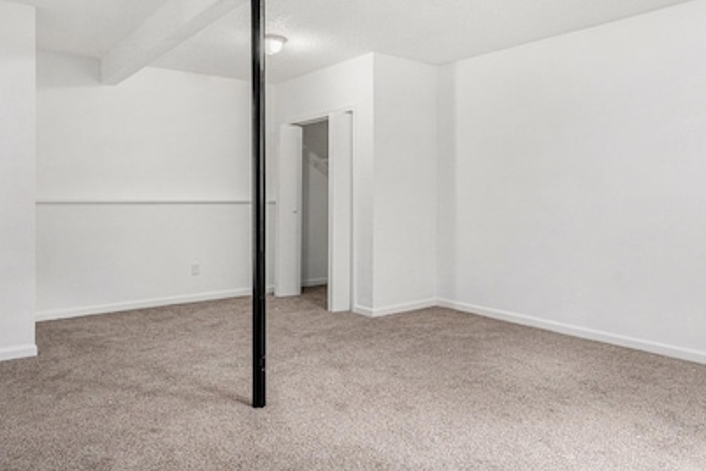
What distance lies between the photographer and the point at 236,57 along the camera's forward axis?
4.84 m

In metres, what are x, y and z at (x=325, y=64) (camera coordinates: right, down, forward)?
(-0.27, -1.69, 5.05)

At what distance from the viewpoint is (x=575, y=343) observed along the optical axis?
160 inches

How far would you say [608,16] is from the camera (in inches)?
149

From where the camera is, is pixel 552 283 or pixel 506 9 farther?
pixel 552 283

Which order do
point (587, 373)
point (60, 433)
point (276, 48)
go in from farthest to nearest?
point (276, 48)
point (587, 373)
point (60, 433)

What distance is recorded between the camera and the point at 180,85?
17.5 feet

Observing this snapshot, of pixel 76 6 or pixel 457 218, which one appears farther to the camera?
pixel 457 218

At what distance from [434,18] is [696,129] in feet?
6.24

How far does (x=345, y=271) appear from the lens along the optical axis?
510cm

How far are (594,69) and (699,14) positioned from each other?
0.74 meters

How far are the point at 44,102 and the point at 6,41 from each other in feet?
4.36

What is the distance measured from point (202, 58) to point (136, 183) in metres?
1.39

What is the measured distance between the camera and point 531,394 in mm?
3021

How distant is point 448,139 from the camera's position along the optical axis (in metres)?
5.15

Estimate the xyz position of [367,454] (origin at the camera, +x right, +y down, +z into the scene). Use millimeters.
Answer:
(58, 907, 2286)

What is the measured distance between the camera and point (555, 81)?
4.29 metres

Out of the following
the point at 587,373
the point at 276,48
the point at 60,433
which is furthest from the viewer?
the point at 276,48

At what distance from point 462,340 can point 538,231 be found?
3.80ft

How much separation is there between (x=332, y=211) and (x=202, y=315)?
1537 millimetres

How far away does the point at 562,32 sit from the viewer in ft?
13.7

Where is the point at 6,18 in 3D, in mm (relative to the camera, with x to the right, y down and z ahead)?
(-2299, -1438, 3309)

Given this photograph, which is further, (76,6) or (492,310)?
(492,310)
